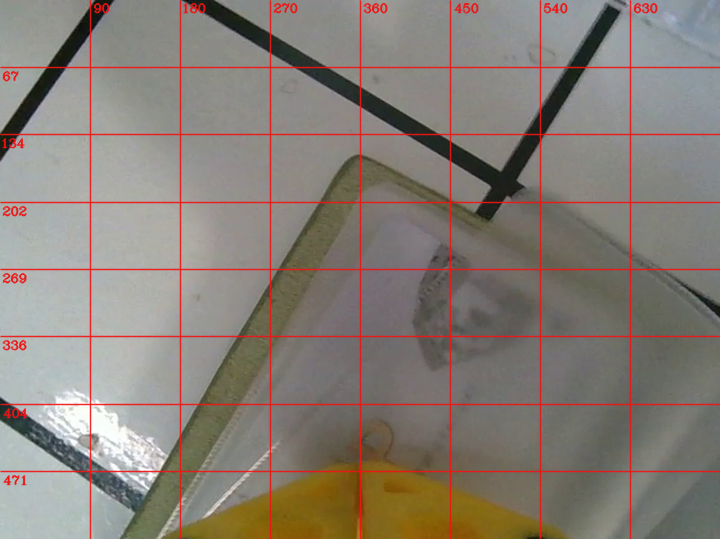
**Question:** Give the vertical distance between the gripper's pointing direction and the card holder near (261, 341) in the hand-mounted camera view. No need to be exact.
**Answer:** Jog 2 cm up.

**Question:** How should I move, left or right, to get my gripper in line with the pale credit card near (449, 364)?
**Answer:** Right, that's it.

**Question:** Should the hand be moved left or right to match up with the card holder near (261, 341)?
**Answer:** Left, no doubt.

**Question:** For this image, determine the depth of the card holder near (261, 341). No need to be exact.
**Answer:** Somewhere near 10 cm.

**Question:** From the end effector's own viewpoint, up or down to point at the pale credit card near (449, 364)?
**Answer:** Shift up.

